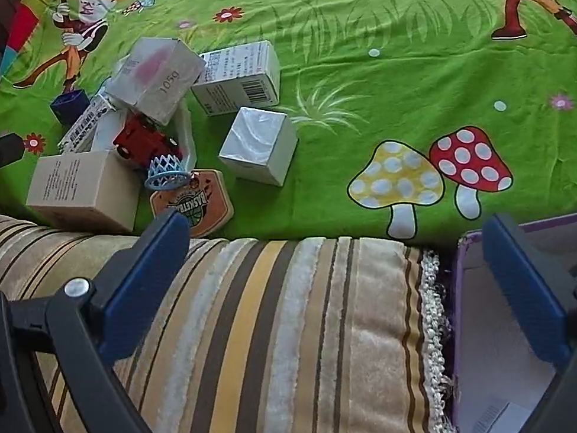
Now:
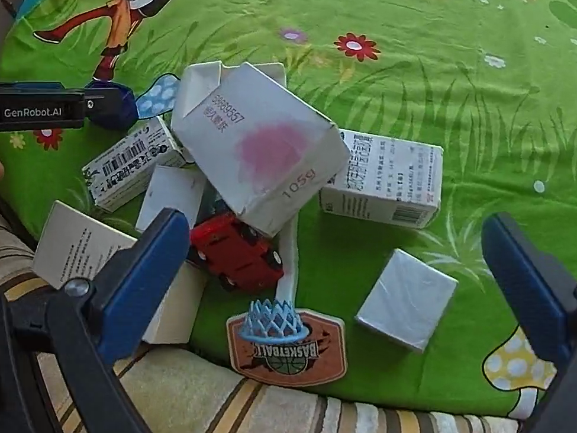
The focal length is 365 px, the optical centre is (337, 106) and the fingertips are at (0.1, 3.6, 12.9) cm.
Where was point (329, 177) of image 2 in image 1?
[194, 79]
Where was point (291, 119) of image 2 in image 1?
[160, 49]
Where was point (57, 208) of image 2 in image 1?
[40, 162]
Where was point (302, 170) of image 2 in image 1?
[167, 71]
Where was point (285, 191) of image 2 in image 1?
[161, 87]
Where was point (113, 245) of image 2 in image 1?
[72, 161]
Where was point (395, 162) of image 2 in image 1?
[235, 58]
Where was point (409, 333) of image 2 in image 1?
[254, 154]
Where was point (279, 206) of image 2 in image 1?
[160, 99]
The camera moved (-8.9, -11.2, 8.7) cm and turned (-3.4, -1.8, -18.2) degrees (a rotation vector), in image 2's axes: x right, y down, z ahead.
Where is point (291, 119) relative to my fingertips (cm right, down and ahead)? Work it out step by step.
In image 1: (160, 49)
Lens distortion: too large to triangulate
Estimated depth ≈ 18.6 cm
Right of the camera = (x - centre x) × depth / focal length = (291 - 337) × 18.6 / 365 = -2.3 cm
Down from the camera = (y - centre y) × depth / focal length = (119 - 106) × 18.6 / 365 = 0.7 cm
Offset = (right, down, depth) - fingertips = (-2.3, 0.7, 18.6) - (0.1, 3.6, 12.9) = (-2.4, -2.9, 5.7) cm
Would closing now pinch that exact spot? no
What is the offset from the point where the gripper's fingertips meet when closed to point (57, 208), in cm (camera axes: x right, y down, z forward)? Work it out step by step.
In image 1: (40, 162)
Lens distortion: too large to triangulate
Estimated depth ≈ 16.5 cm
Right of the camera ≈ -16.9 cm
Down from the camera ≈ 6.2 cm
Offset = (right, down, depth) - fingertips = (-16.9, 6.2, 16.5) - (0.1, 3.6, 12.9) = (-17.0, 2.6, 3.6) cm
Would closing now pinch that exact spot? no
